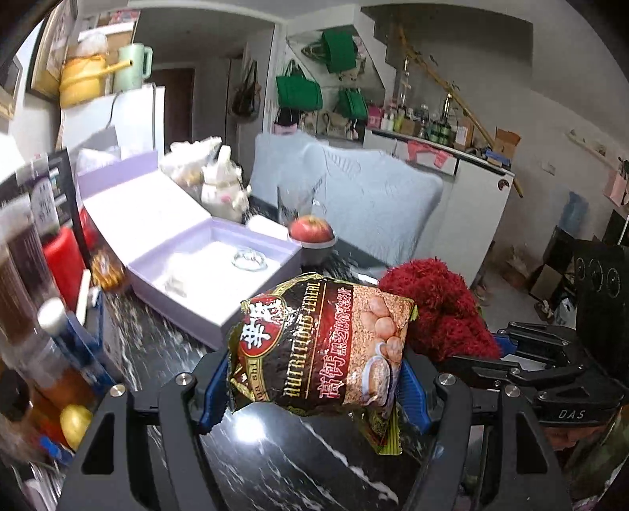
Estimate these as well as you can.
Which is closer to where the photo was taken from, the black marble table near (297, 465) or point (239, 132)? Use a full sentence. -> Between the black marble table near (297, 465) and point (239, 132), the one that comes first in depth is the black marble table near (297, 465).
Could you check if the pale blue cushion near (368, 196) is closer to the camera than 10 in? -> No
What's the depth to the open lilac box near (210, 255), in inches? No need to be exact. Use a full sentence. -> The open lilac box near (210, 255) sits 18 in from the camera.
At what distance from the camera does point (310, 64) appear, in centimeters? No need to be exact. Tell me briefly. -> The depth of point (310, 64) is 186 cm.
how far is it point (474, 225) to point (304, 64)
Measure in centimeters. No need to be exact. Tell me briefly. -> Point (474, 225) and point (304, 64) are 206 cm apart.
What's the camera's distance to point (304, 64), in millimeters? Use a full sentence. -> From where the picture was taken, point (304, 64) is about 1820 mm away.
